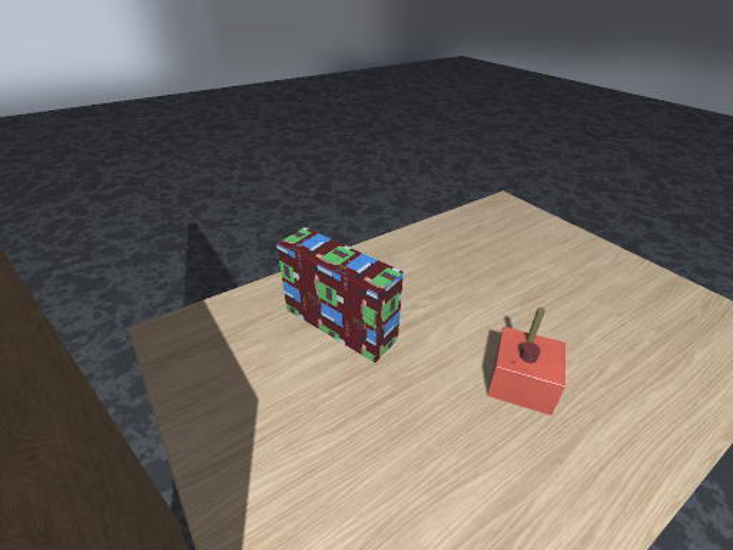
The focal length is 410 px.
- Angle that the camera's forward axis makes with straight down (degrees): 52
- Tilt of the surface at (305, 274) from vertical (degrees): 0
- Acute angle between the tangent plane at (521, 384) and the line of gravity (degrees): 0
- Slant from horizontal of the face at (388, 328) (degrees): 90
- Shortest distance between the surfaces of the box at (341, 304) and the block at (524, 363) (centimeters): 14
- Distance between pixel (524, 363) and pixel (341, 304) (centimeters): 25
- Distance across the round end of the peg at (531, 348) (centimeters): 2
